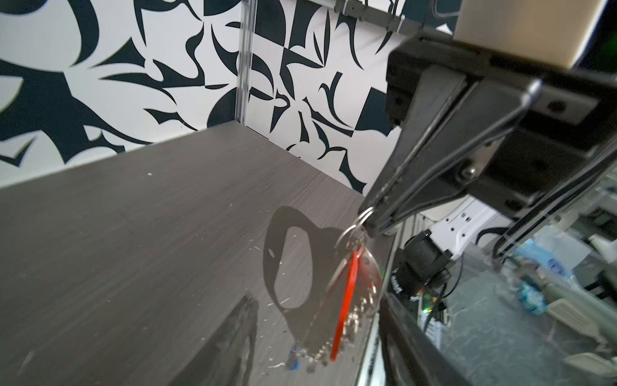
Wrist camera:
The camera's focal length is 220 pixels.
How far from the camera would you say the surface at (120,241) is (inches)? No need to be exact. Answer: 16 in
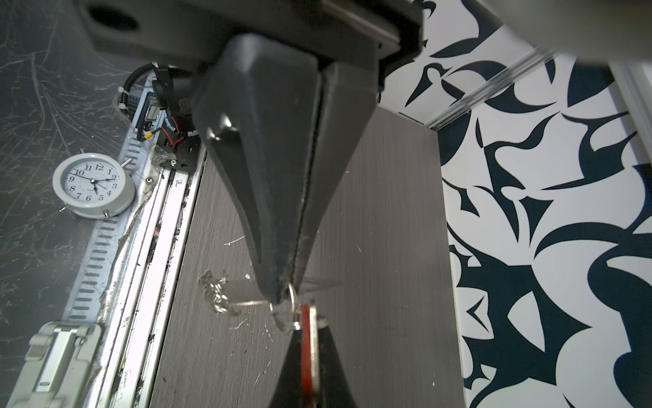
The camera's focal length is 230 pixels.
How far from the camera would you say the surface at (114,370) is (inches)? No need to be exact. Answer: 13 in
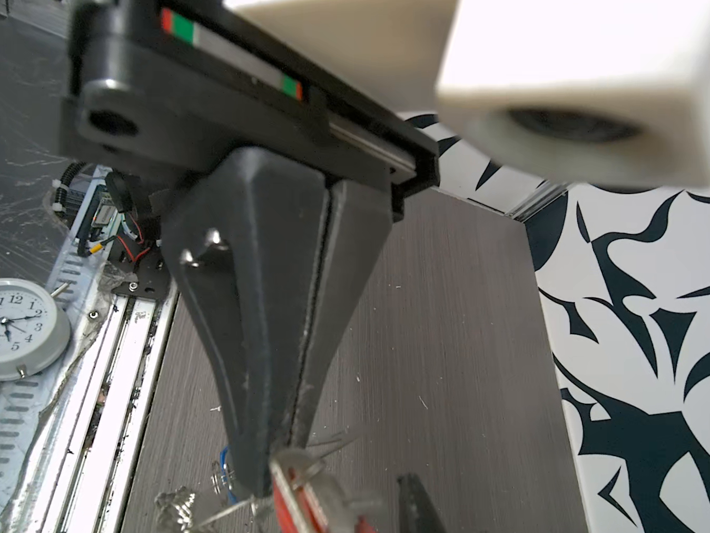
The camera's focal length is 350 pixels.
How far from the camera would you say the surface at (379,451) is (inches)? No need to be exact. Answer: 19 in
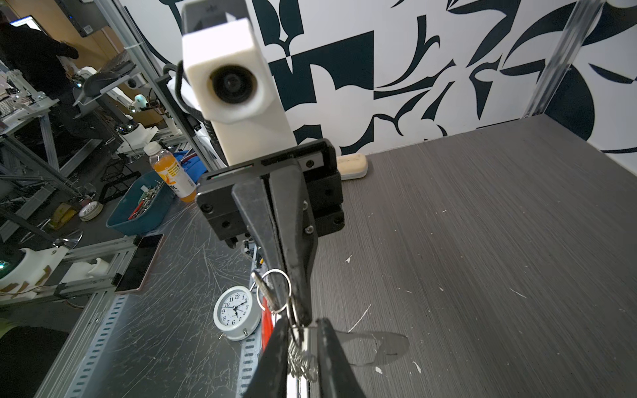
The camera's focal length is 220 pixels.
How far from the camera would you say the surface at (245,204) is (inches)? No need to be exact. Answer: 5 in
